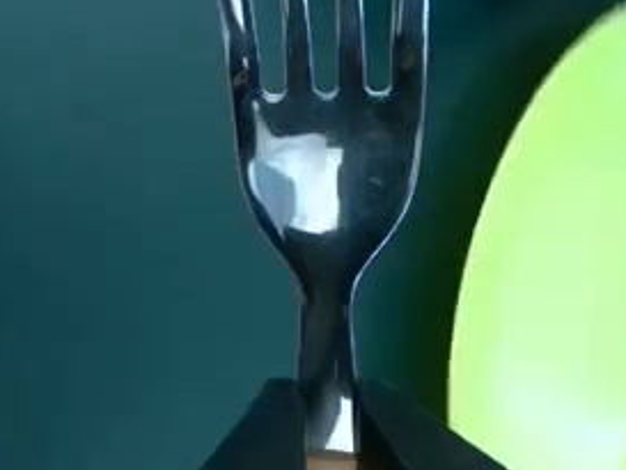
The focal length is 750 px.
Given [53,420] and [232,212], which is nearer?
[53,420]

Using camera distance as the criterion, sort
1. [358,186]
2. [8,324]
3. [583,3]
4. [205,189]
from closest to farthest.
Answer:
[358,186] → [8,324] → [205,189] → [583,3]

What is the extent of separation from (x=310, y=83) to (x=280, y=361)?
0.147 meters

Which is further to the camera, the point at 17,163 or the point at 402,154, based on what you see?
the point at 17,163

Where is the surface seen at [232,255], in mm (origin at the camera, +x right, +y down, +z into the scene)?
(-24, 6, 220)

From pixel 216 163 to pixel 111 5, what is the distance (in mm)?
51

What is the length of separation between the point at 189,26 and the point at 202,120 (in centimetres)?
2.5

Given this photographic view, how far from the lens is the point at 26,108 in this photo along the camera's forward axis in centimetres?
17.8

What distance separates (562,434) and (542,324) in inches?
2.27

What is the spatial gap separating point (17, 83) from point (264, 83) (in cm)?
9.9

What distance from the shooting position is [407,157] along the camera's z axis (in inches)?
4.06

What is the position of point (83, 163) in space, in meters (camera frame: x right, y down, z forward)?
(-0.059, -0.018, 0.189)

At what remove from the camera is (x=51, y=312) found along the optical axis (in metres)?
0.186

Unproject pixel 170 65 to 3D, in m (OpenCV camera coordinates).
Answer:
(-0.039, -0.045, 0.200)

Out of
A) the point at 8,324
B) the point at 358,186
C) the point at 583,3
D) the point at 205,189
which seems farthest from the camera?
the point at 583,3

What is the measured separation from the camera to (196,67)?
20.5 centimetres

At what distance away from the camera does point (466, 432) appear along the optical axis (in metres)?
0.263

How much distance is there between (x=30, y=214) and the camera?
181 mm

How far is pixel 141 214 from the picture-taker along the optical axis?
0.656 feet

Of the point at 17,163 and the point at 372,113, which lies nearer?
the point at 372,113

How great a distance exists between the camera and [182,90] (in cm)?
20.4

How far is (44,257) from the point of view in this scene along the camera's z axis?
0.184 m
